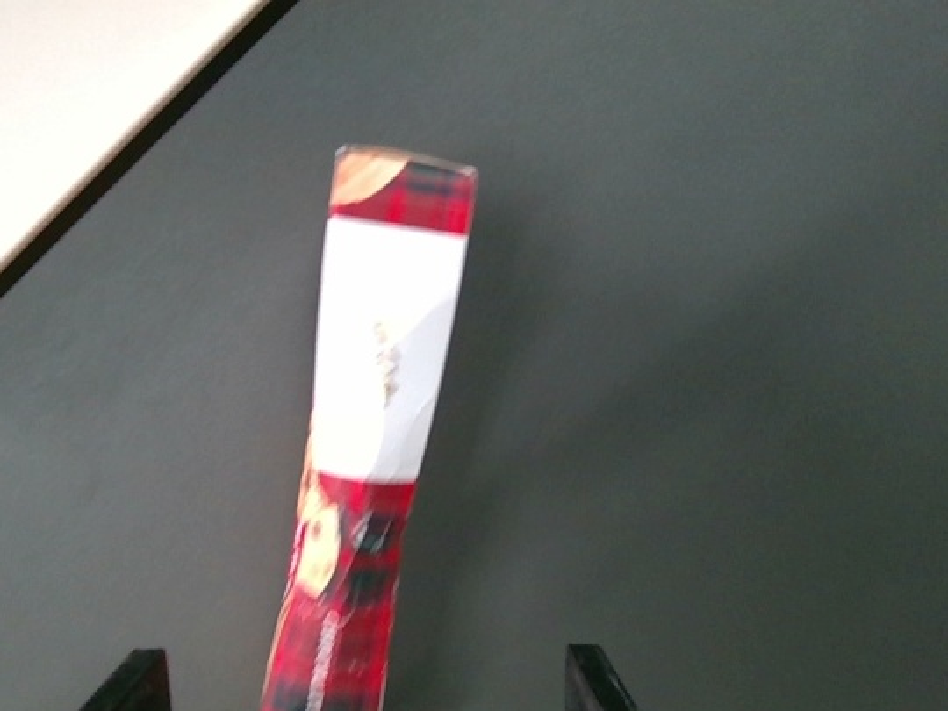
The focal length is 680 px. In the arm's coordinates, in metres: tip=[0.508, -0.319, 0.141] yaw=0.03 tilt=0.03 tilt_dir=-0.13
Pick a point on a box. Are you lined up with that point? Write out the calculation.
Box: pixel (360, 527)
Going straight down, the gripper lands at: (365, 590)
Offset right in the picture ≈ -0.001 m
Offset up in the picture ≈ 0.020 m
Picture right, in the arm's axes = (cos(yaw), sin(yaw)) = (cos(0.03), sin(0.03)) = (1.000, 0.030)
Picture up, in the arm's axes = (-sin(yaw), cos(yaw)) = (-0.030, 1.000)
Move = offset right · picture right + offset up · picture up = -0.001 · (1.000, 0.030) + 0.020 · (-0.030, 1.000) = (-0.002, 0.020) m
Target = tip + move = (0.508, -0.319) + (-0.002, 0.020) = (0.506, -0.299) m
Length of the move = √((-0.002)² + 0.020²) = 0.02010 m
Lined up (within 0.02 m)? 0.02010 ≥ 0.02, so no
